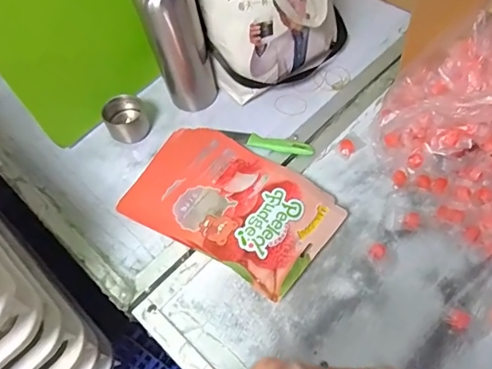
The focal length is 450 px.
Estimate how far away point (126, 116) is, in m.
0.675
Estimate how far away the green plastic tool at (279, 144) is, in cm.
68.8
